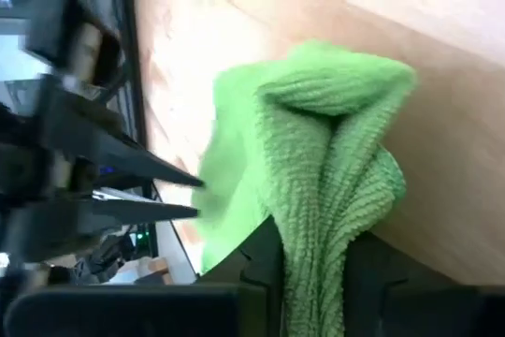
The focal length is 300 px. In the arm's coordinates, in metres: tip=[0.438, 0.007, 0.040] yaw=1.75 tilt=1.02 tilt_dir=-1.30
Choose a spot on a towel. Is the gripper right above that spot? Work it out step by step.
Towel: at (324, 233)
Going straight down, the gripper lands at: (389, 190)
Error right in the image ≈ 0.020 m (measured parallel to the ground, though from here the point appears left of the landing spot)
Error up in the image ≈ 0.012 m (measured parallel to the ground, though from here the point appears below the landing spot)
Image right, in the arm's axes = (cos(yaw), sin(yaw)) = (cos(1.75), sin(1.75)) = (-0.178, 0.984)
Image up, in the arm's axes = (-sin(yaw), cos(yaw)) = (-0.984, -0.178)
Move = error right × image right + error up × image up = 0.020 × (-0.178, 0.984) + 0.012 × (-0.984, -0.178) = (-0.015, 0.018) m
Target = tip + move = (0.438, 0.007) + (-0.015, 0.018) = (0.423, 0.025) m
Distance to move = √((-0.015)² + 0.018²) = 0.023 m
Lined up (within 0.02 m)? 0.023 ≥ 0.02, so no
